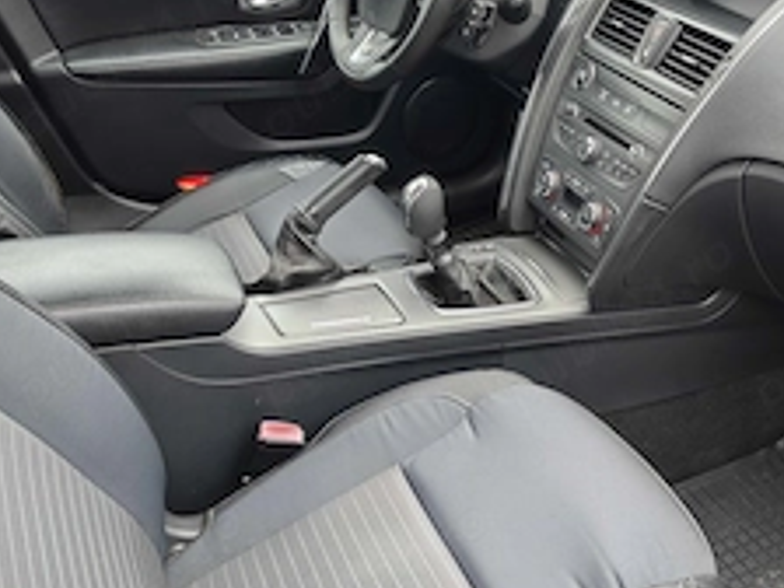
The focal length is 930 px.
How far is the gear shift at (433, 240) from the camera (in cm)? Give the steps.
Opposite edges: (416, 176), (458, 306)
Actual size ~ 17.9 cm
Size in pixels = sqrt((458 - 416)**2 + (306 - 176)**2) = 137 px
Distance = focal length * actual size / size in pixels = 930 * 17.9 / 137 = 121.5 cm
